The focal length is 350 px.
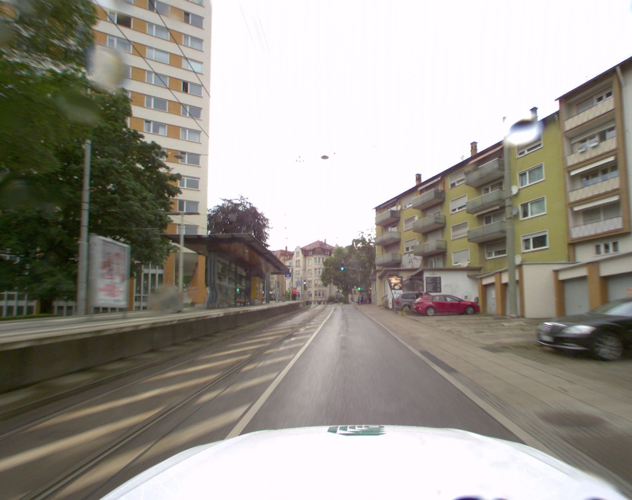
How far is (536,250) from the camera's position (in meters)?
27.1

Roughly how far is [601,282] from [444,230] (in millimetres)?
22469

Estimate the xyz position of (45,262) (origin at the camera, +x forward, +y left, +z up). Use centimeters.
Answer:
(2204, 1557, -87)

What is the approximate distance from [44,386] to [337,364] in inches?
190

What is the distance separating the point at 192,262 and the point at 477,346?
42428 millimetres

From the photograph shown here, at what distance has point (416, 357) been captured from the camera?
7913 millimetres

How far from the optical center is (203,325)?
12916mm

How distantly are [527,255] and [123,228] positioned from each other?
3046 centimetres

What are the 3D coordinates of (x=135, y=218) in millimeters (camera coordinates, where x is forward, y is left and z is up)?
(24771, 11755, 1920)

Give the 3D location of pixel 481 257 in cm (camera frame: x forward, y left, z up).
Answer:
(3206, -1595, -72)

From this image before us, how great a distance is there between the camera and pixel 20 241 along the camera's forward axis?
2167 centimetres

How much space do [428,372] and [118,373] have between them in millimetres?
5829

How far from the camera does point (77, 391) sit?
5553mm

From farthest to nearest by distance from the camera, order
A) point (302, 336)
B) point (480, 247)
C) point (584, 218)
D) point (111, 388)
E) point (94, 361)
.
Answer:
point (480, 247) → point (584, 218) → point (302, 336) → point (94, 361) → point (111, 388)

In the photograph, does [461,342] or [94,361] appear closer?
[94,361]

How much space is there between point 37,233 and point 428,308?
23.8 m

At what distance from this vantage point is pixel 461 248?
3463cm

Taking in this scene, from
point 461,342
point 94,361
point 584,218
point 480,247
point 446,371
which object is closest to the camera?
point 446,371

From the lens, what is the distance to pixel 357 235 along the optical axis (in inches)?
2495

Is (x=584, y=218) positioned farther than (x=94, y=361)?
Yes

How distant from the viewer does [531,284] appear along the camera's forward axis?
18.5m

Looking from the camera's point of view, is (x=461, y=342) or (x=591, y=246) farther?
(x=591, y=246)

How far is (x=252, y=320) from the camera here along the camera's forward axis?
19021mm
